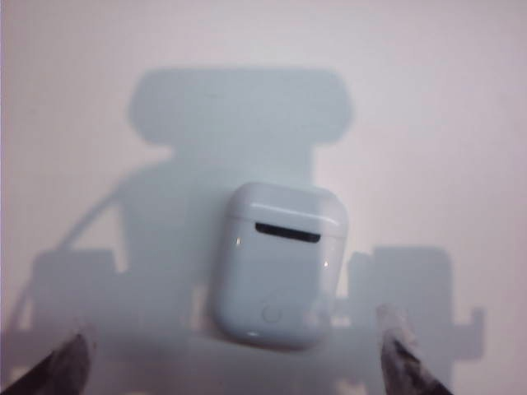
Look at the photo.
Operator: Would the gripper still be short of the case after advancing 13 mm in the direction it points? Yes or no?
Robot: Yes
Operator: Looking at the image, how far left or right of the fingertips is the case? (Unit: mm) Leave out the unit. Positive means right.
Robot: 12
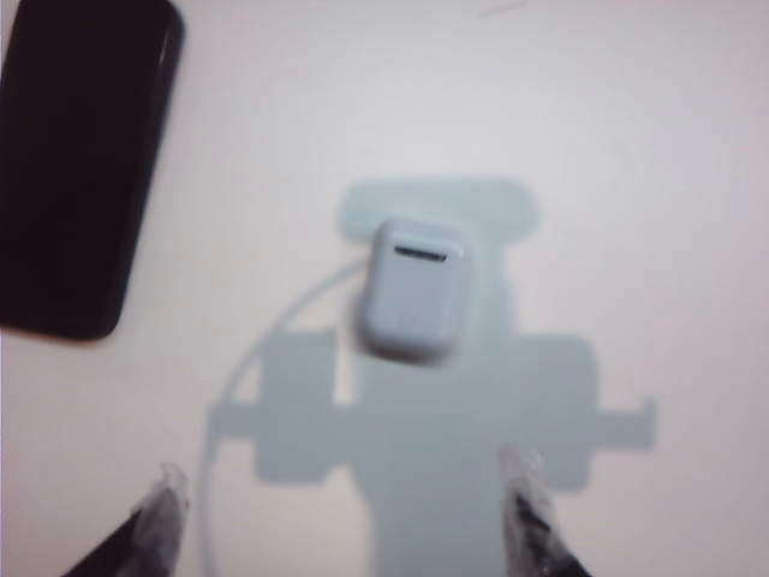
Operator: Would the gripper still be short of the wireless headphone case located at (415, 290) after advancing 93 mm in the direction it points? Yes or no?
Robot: Yes
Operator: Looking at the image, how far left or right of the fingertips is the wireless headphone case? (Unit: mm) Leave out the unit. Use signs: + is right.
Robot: 16
